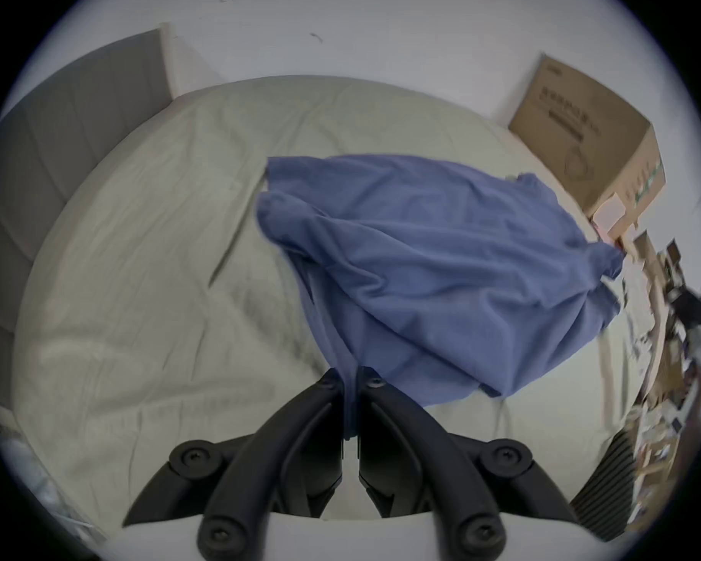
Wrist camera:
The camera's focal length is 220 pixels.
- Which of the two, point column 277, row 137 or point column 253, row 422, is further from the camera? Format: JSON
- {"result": "point column 277, row 137"}
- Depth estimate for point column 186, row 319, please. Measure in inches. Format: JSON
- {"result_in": 5.1}
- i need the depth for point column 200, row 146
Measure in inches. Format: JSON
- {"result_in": 9.5}
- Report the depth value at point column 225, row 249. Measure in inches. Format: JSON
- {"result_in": 6.5}
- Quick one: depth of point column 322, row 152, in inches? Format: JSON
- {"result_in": 9.9}
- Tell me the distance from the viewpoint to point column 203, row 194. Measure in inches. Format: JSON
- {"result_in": 7.5}
